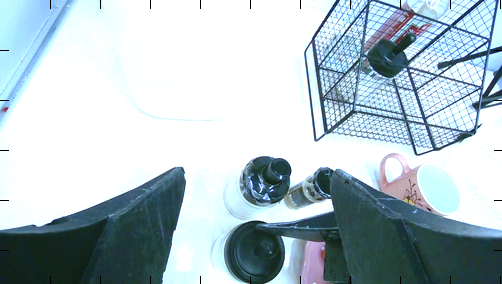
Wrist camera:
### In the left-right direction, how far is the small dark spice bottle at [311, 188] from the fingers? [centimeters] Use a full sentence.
The left-right offset of the small dark spice bottle at [311, 188] with respect to the end effector is 7.2 cm right.

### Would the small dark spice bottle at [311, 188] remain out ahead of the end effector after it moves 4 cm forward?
yes

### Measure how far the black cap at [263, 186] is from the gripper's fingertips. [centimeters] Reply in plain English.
Distance from the fingertips to the black cap at [263, 186]: 14.1 cm.

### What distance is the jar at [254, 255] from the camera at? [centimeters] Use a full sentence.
The camera is separated from the jar at [254, 255] by 25.6 cm.

